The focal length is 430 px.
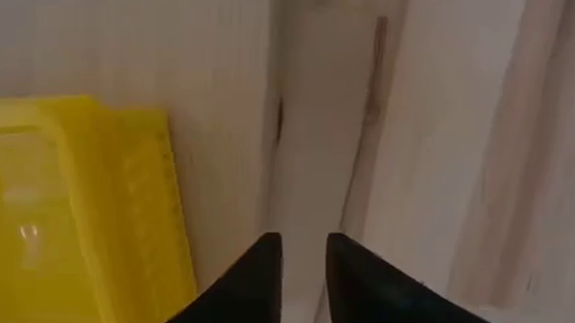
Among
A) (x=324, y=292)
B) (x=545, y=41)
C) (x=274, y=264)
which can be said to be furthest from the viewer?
(x=324, y=292)

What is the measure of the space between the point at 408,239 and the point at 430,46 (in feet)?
0.281

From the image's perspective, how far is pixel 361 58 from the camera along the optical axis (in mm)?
181

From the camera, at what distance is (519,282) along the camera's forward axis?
7.65 inches

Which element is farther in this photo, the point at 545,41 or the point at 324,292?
the point at 324,292

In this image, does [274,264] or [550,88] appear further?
[550,88]

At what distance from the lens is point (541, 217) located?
18.5 cm

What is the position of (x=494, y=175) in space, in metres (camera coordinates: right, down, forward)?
(0.087, 0.006, 0.183)

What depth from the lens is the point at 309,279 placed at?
21.3 centimetres

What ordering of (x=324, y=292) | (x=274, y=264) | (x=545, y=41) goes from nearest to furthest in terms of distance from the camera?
(x=274, y=264) → (x=545, y=41) → (x=324, y=292)

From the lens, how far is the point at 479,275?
0.196 m

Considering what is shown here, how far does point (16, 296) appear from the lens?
191 millimetres

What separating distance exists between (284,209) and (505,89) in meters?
0.107

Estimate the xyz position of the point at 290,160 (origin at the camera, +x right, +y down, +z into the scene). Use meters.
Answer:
(0.001, 0.000, 0.198)

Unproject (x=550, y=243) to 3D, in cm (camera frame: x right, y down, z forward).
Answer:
(11.4, 3.6, 18.7)

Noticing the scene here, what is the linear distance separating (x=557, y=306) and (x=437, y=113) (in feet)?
0.348

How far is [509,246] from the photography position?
0.190m

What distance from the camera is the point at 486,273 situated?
7.70 inches

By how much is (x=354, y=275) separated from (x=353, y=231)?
12.3cm

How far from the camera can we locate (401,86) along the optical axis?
0.181 m

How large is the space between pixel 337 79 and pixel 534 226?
10.7 centimetres

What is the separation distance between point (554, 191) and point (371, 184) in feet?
0.246
